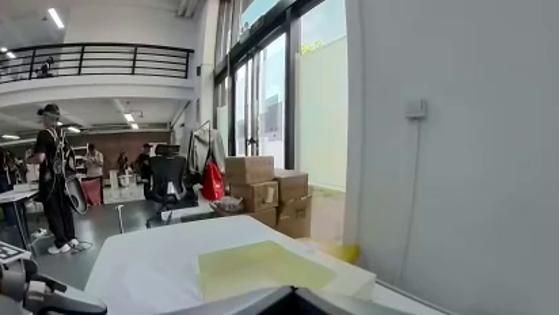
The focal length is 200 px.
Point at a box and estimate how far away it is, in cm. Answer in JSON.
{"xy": [242, 170], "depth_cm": 122.1}
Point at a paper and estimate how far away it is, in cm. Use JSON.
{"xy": [257, 266], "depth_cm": 49.8}
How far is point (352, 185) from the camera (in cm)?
107.3
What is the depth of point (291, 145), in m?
1.969
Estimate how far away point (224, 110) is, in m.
3.450
